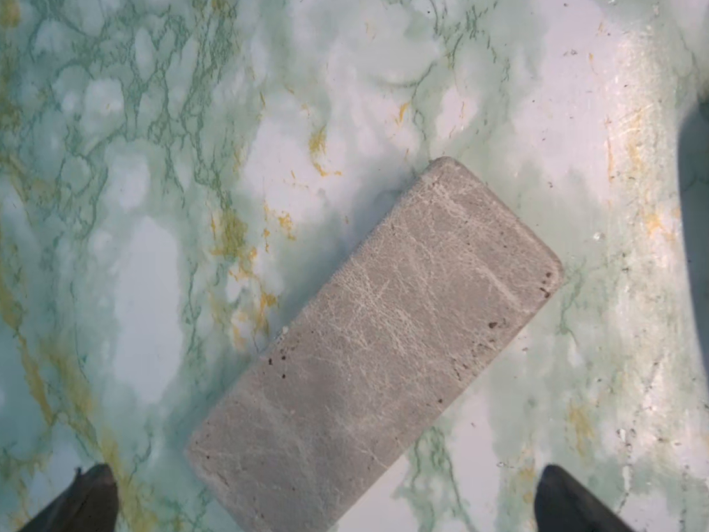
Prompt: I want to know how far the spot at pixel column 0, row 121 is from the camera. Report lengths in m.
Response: 0.209 m.

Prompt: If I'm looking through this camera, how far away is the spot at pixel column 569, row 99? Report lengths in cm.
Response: 19.9 cm.

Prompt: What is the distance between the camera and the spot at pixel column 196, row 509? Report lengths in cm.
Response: 21.3 cm.

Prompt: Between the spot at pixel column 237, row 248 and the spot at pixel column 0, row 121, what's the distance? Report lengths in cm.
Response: 14.5 cm.

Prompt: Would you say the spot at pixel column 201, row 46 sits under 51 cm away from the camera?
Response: Yes.

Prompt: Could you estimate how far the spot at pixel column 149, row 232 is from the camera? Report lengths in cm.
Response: 20.8 cm.

